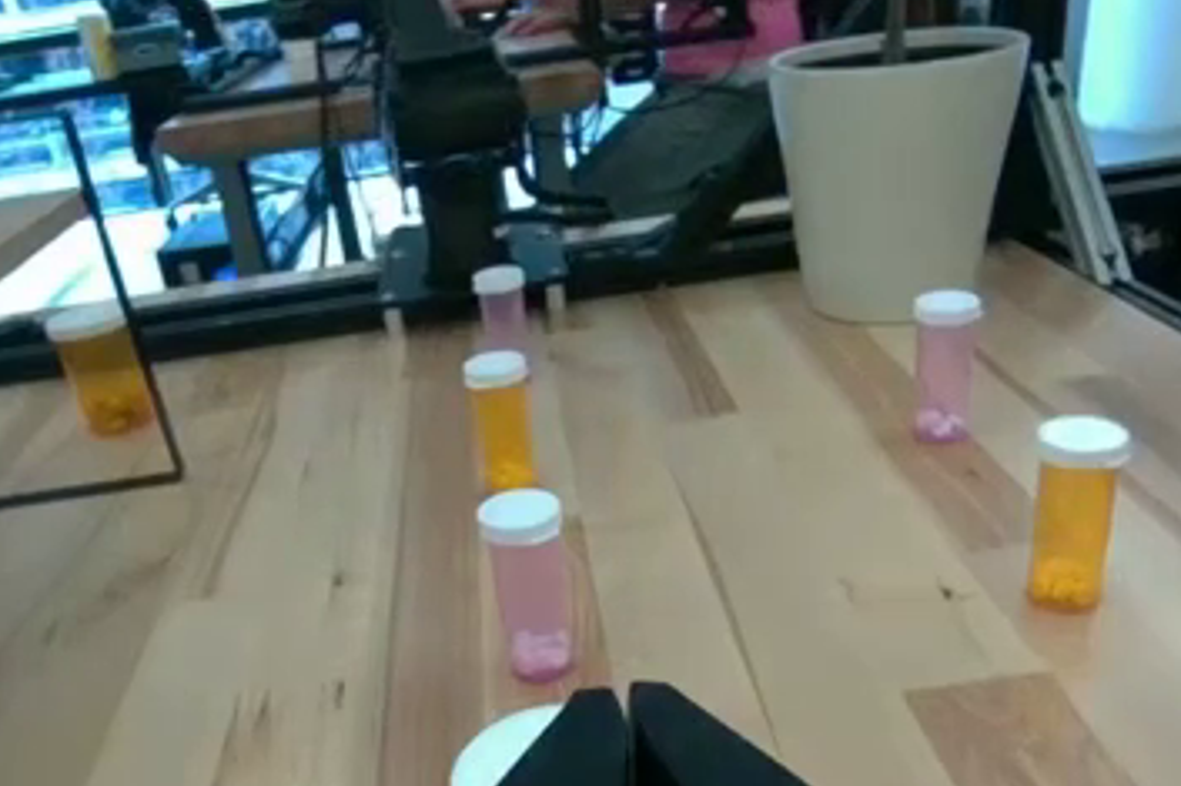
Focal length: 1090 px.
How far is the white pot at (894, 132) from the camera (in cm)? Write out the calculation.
Physical size ≈ 11.1 cm
Edge pixels: (792, 189), (1002, 166)
Size in pixels = sqrt((1002 - 792)^2 + (189 - 166)^2) = 211 px
Distance from the camera = focal length * physical size / size in pixels = 1090 * 11.1 / 211 = 57.3 cm
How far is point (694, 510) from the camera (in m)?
0.458
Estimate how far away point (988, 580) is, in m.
0.385
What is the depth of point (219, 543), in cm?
49.0
